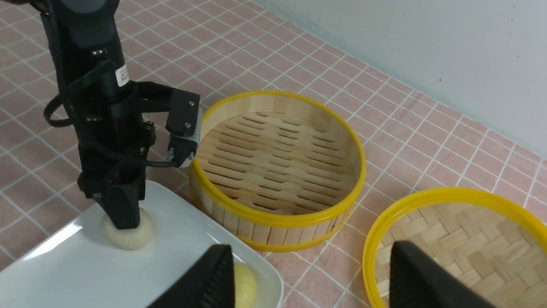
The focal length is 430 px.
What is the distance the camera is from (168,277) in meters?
0.473

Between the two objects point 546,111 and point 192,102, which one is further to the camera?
point 546,111

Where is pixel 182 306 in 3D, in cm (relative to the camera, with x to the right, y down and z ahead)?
(-1.7, 2.9, 8.3)

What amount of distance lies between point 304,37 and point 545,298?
1.963 feet

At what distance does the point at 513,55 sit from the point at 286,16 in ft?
1.399

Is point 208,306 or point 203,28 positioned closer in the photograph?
point 208,306

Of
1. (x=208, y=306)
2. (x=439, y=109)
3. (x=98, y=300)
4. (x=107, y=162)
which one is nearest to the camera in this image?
(x=208, y=306)

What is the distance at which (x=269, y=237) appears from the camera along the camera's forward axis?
1.615ft

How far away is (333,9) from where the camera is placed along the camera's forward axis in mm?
786

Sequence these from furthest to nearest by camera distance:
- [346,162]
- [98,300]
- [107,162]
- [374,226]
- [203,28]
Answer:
[203,28] > [346,162] > [374,226] > [98,300] > [107,162]

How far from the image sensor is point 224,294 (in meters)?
0.103

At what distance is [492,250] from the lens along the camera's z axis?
0.499m

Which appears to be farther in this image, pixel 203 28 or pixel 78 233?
pixel 203 28

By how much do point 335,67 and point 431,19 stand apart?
0.181 metres

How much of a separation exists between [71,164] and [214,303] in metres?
0.539

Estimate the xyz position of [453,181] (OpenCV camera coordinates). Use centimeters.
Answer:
(26.5, 4.1, 62.2)

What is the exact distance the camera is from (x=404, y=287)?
4.01 inches

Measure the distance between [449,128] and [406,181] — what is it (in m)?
0.158

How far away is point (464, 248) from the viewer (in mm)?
513

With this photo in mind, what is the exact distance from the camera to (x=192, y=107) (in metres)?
0.411

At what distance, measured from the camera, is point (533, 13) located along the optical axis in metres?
0.584

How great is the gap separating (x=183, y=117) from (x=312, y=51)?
0.465 metres

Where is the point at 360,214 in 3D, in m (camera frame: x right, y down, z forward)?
(0.117, 0.081, 0.570)
